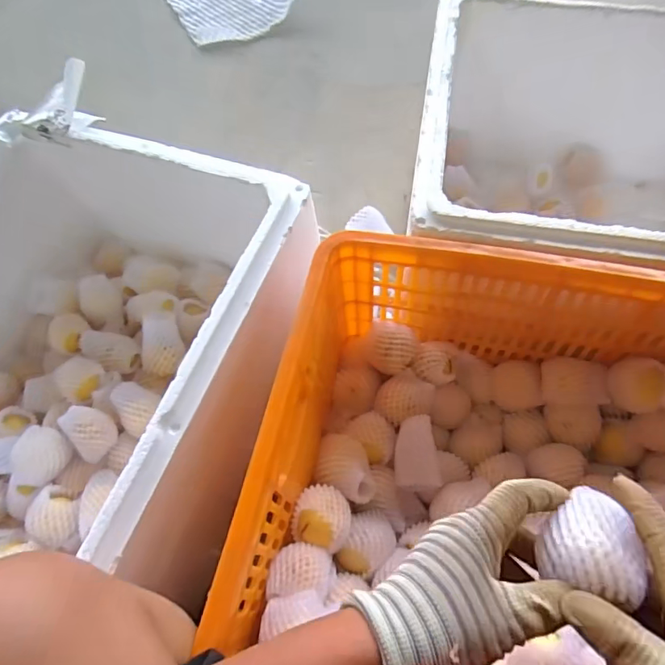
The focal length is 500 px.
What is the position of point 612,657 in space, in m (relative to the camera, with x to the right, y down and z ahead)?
(0.142, 0.164, 0.257)

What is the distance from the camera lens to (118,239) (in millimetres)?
855

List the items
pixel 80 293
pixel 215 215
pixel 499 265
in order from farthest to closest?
pixel 215 215 > pixel 80 293 > pixel 499 265

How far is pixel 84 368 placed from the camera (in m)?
0.698

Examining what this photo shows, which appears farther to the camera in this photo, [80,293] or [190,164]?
[80,293]

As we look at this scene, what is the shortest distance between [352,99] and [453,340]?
25.13 inches

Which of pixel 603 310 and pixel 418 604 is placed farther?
pixel 603 310

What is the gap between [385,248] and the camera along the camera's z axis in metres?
0.521

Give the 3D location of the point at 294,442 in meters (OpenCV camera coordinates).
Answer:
(-0.035, 0.102, 0.471)

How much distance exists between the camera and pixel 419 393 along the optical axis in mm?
612

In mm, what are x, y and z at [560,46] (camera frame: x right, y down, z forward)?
(352, -442, 751)

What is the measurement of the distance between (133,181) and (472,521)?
2.558 feet

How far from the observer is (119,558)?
0.414m

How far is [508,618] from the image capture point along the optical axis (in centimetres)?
26.6

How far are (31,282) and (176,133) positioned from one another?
1.593 ft

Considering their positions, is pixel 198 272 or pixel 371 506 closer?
pixel 371 506

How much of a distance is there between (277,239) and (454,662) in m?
0.401

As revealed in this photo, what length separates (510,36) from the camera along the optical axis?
2.368 ft

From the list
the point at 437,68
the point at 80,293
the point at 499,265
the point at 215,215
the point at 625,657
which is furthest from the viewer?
the point at 215,215

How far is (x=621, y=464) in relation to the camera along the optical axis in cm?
57.6

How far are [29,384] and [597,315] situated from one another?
28.66 inches

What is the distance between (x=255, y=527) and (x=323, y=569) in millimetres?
104

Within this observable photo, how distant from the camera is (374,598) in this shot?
10.84 inches
